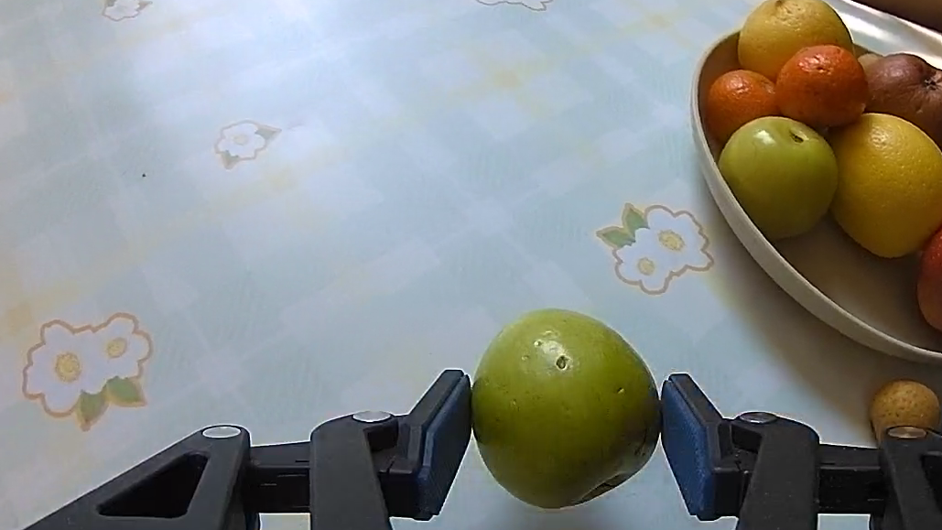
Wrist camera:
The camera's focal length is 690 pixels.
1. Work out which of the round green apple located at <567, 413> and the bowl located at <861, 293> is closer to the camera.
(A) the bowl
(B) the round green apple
(B) the round green apple
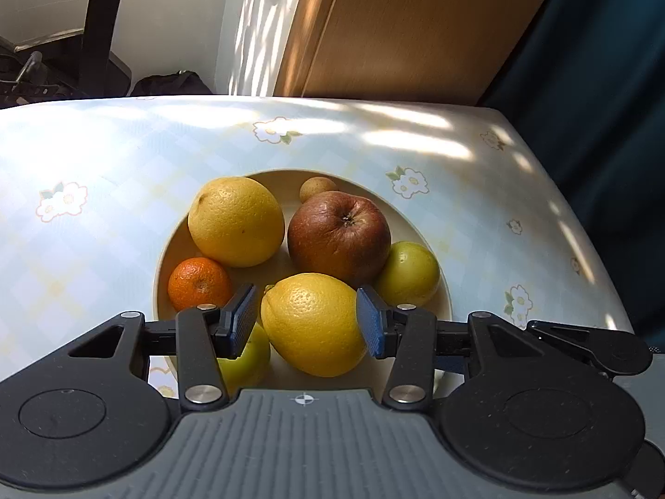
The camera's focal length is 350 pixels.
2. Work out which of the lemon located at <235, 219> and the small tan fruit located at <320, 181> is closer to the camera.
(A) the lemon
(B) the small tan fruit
(A) the lemon
